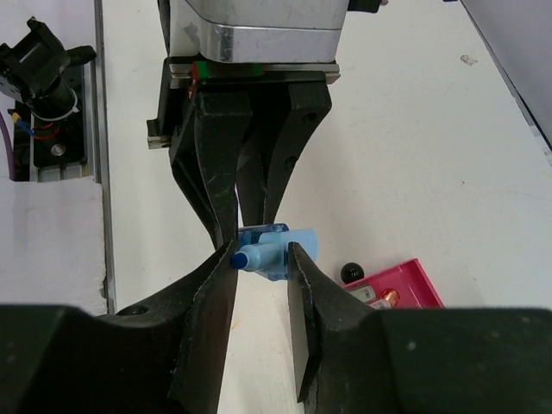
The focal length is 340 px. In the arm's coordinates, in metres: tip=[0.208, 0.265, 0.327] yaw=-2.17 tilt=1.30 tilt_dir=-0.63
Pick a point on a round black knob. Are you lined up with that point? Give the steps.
Round black knob: at (351, 272)
Where the gripper would land if lowered straight down: (262, 249)
Error right in the image ≈ 0.130 m
Error up in the image ≈ 0.058 m, ignoring height (the point only appears below the landing spot because of the viewpoint)
Image right, in the arm's axes = (cos(yaw), sin(yaw)) = (cos(-2.17), sin(-2.17)) = (-0.564, -0.826)
Image up, in the arm's axes = (-sin(yaw), cos(yaw)) = (0.826, -0.564)
Move = error right * image right + error up * image up = 0.130 * (-0.564, -0.826) + 0.058 * (0.826, -0.564) = (-0.025, -0.140) m
Goal = tip + move = (0.208, 0.265) + (-0.025, -0.140) = (0.183, 0.125) m
Distance to move = sqrt((-0.025)^2 + (-0.140)^2) = 0.142 m
Lined up (within 0.02 m)? 0.142 >= 0.02, so no
